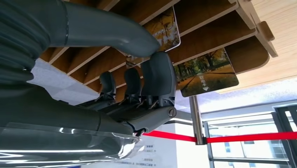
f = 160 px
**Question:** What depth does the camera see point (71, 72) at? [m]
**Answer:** It's 0.209 m away.

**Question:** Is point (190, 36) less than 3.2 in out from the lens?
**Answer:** no

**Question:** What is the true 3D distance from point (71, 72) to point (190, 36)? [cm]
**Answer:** It's about 15.8 cm.

